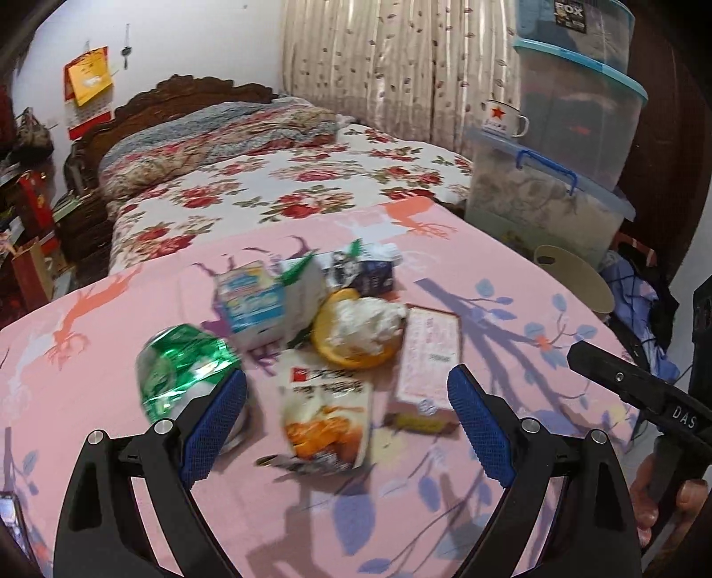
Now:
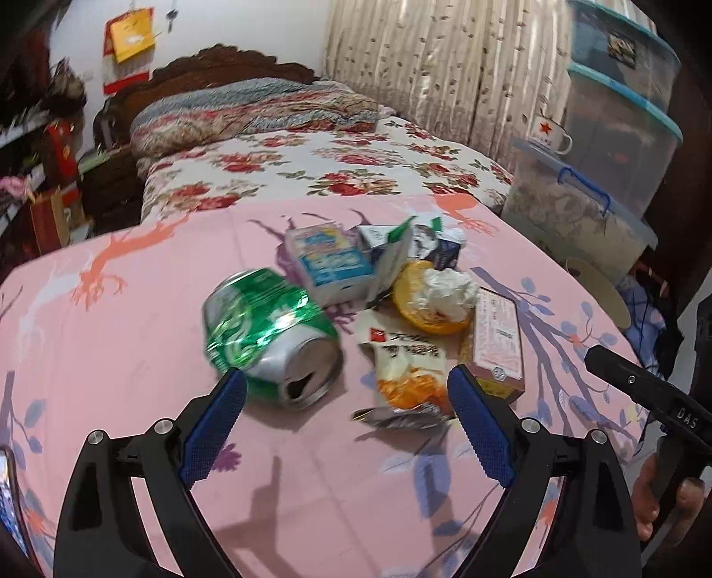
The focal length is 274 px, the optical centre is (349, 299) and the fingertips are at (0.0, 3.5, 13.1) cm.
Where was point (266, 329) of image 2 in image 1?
[189, 381]
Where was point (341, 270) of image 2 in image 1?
[257, 314]
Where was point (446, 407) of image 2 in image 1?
[347, 455]
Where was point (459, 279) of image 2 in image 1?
[369, 311]
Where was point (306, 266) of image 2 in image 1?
[227, 312]
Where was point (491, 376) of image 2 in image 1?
[417, 411]
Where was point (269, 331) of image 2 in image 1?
[190, 383]
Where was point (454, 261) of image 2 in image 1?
[388, 280]
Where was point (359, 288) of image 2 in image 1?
[276, 329]
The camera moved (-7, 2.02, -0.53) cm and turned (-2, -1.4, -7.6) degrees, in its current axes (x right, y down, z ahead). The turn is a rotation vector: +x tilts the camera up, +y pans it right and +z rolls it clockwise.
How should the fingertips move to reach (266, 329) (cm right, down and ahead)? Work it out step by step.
In image 1: (189, 381)
Lens distortion: too large to triangulate
Depth ≈ 16.9 cm
Right of the camera ≈ -5.3 cm
Down from the camera ≈ 1.9 cm
Offset = (right, down, depth) - fingertips = (-5.3, 1.9, 16.9) - (0.0, 3.5, 13.1) = (-5.3, -1.6, 3.8) cm
Would closing now pinch that exact spot? no
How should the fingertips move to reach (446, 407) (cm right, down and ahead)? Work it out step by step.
In image 1: (347, 455)
Lens distortion: too large to triangulate
Depth ≈ 15.3 cm
Right of the camera ≈ 6.0 cm
Down from the camera ≈ 6.8 cm
Offset = (right, down, depth) - fingertips = (6.0, 6.8, 15.3) - (0.0, 3.5, 13.1) = (6.0, 3.3, 2.2) cm
Would closing now pinch that exact spot? no
